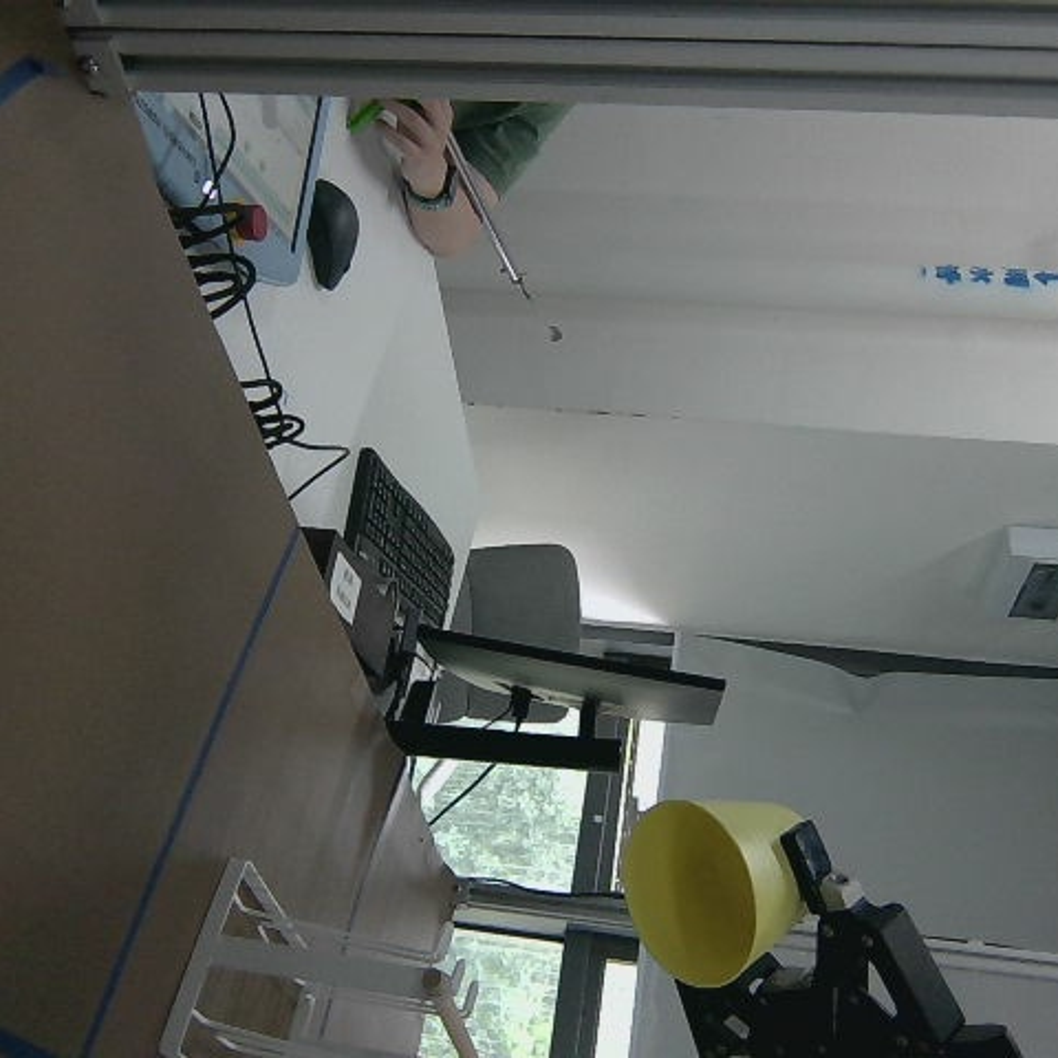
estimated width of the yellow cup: 8.2 centimetres
